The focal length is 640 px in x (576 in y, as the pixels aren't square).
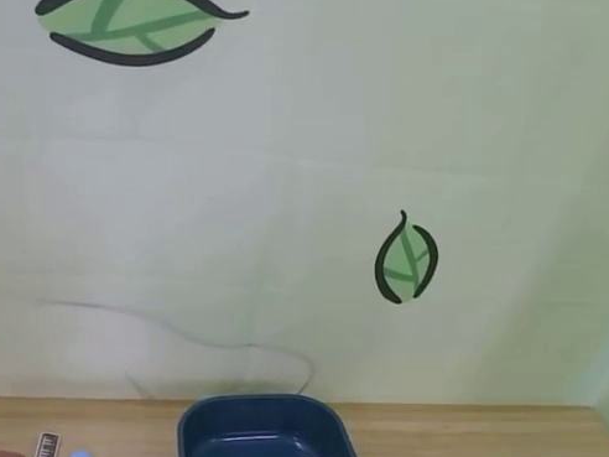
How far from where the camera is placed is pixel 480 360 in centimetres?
72.1

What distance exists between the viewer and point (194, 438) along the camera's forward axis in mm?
618

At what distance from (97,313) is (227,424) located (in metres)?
0.18

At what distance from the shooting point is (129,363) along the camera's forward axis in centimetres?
65.2

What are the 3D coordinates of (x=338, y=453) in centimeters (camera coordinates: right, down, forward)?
(3.4, 25.2, 62.7)

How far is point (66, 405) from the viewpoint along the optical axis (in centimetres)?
66.9

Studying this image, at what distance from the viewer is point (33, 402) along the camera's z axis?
666mm

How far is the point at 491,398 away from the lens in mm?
761

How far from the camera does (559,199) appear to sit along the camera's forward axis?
0.60 meters

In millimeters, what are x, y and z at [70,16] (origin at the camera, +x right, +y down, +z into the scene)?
(-159, -158, 440)

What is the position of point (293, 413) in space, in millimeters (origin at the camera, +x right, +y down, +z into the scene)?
(-11, 215, 653)

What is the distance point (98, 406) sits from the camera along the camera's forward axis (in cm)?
67.6

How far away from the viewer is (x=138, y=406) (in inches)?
27.00
